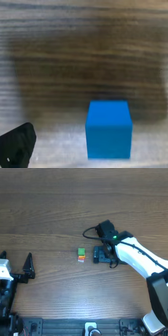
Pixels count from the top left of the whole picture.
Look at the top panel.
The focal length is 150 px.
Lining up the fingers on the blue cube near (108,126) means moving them 0.1 centimetres to the right and 1.6 centimetres up.
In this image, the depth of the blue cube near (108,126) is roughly 8.2 centimetres.
